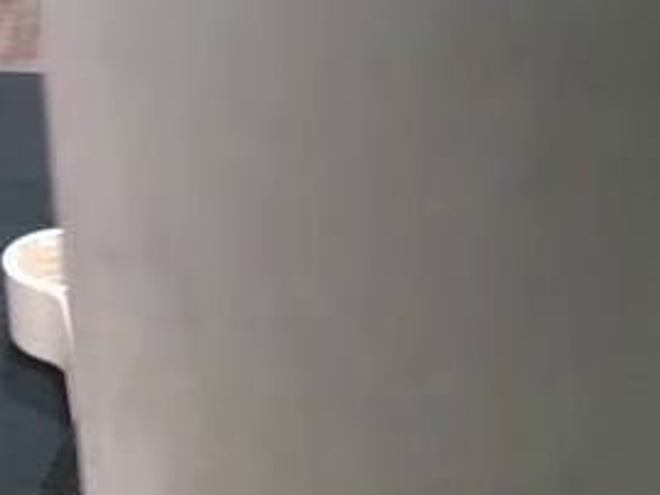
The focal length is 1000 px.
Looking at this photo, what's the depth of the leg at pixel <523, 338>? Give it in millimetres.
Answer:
46 millimetres
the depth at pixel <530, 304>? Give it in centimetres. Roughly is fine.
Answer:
5 centimetres
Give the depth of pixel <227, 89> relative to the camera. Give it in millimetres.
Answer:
46 millimetres
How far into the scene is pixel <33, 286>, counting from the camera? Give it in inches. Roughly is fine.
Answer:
15 inches
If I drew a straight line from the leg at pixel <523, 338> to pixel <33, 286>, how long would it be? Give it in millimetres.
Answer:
352 millimetres
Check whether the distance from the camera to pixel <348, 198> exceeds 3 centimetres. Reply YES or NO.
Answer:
YES
